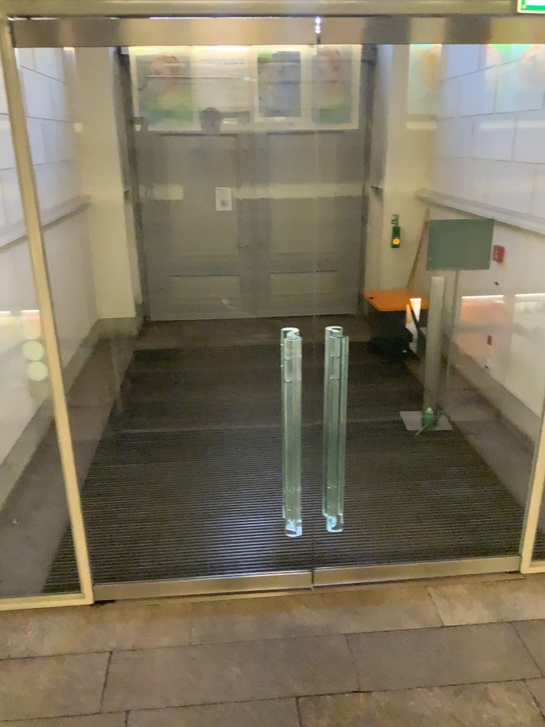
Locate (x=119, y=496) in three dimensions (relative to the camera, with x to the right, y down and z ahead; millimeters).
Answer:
(-1107, 1029, 4387)

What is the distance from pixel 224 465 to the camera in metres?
4.82

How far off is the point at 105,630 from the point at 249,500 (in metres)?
1.44

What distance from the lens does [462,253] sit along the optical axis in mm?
4891

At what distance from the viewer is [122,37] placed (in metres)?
2.49

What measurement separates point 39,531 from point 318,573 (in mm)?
1860

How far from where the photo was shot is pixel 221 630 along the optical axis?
3.18 meters

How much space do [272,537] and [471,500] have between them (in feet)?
4.78

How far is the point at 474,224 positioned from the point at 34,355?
12.0 feet

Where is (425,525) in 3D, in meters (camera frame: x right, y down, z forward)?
(1.03, 1.13, 4.01)

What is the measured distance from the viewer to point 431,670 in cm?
292

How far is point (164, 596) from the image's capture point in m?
3.42

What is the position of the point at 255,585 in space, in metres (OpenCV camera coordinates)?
(-0.09, 1.33, 3.49)

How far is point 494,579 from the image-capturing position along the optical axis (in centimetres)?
350

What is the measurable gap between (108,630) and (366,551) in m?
1.59

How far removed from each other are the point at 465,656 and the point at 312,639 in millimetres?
763

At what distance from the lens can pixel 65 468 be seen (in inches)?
120

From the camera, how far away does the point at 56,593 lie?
135 inches
